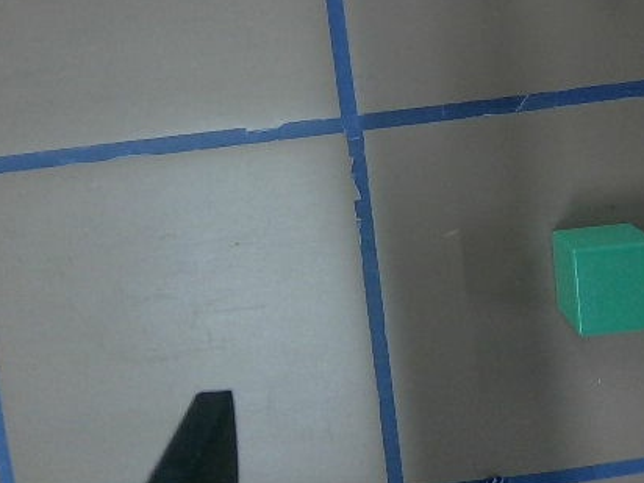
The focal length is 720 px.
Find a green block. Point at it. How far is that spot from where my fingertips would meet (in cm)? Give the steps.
Where the fingertips would meet: at (451, 403), depth ≈ 16.0 cm
Green block: at (607, 266), depth ≈ 39.4 cm
Forward = object depth - fingertip depth = 39.4 - 16.0 = 23.4 cm
Right of the fingertips ≈ 10.3 cm
Down from the fingertips ≈ 0.9 cm
Total distance = sqrt(forward^2 + right^2 + down^2) = sqrt(23.4^2 + 10.3^2 + 0.9^2) = 25.6 cm
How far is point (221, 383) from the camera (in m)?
0.45
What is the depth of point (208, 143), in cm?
43.1
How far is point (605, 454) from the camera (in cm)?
45.9
